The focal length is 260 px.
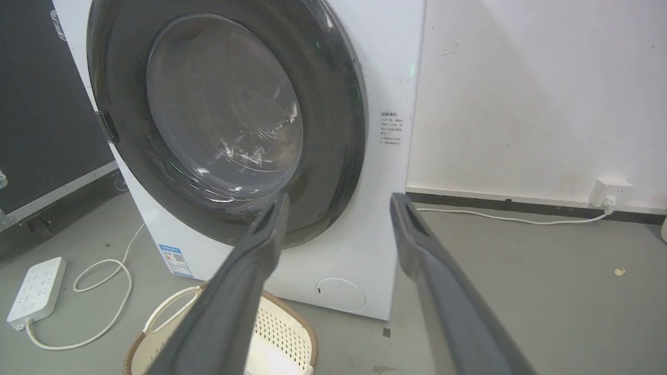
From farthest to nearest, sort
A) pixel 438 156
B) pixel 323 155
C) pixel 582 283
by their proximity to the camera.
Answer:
pixel 438 156
pixel 582 283
pixel 323 155

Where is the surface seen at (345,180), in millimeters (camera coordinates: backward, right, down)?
(-359, 20, -7)

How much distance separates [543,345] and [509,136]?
1.961 feet

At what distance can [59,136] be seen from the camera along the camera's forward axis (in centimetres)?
90.0

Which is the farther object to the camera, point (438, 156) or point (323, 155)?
point (438, 156)

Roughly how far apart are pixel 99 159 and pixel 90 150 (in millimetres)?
49

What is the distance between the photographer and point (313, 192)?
1.289 feet

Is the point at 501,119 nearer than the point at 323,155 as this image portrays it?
No

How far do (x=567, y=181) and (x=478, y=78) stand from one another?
1.584 ft

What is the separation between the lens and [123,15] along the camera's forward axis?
356 mm

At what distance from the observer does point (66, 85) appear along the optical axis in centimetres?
90.2

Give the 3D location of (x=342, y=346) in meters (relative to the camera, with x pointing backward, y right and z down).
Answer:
(-0.559, 0.023, 0.358)

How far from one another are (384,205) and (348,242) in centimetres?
11.2

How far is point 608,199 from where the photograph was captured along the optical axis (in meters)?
0.796

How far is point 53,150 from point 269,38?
3.589ft

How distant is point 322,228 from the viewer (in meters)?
0.418

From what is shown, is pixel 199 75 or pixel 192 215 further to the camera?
pixel 192 215

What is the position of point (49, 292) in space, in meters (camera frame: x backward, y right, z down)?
(-0.671, -0.797, 0.305)

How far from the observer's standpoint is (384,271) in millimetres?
497

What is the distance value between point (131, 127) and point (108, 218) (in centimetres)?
84.3

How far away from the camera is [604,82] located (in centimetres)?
68.5

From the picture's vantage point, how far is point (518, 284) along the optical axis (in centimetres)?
66.7

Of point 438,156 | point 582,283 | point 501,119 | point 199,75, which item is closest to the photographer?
point 199,75
